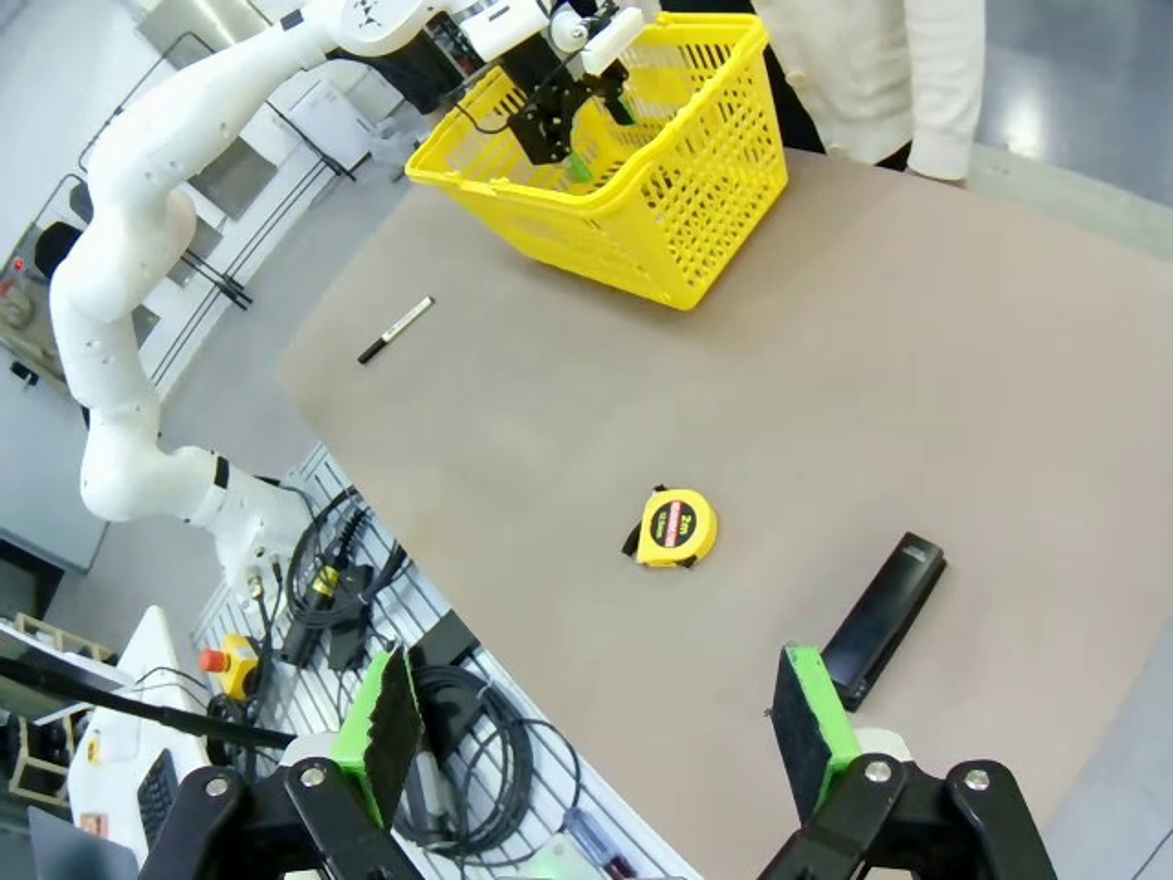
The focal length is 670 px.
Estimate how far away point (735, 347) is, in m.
0.574
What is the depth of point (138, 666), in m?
1.046
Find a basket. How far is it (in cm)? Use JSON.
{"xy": [682, 184], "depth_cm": 51.0}
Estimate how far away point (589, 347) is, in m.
0.670
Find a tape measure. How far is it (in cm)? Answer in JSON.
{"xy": [673, 532], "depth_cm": 49.9}
